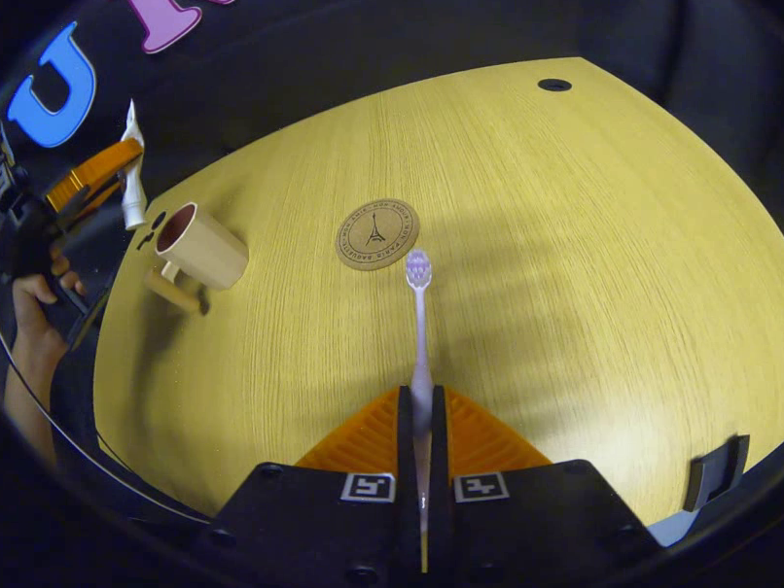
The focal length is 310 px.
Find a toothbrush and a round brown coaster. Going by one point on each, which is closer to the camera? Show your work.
Toothbrush: pixel (418, 266), depth ≈ 17.8 cm
Round brown coaster: pixel (379, 230), depth ≈ 32.7 cm
Comparison: 17.8 < 32.7
Answer: toothbrush
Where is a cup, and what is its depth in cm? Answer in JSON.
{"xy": [201, 252], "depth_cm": 29.5}
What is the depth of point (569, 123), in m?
0.344
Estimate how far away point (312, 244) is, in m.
0.346
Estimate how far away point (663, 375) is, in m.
0.165
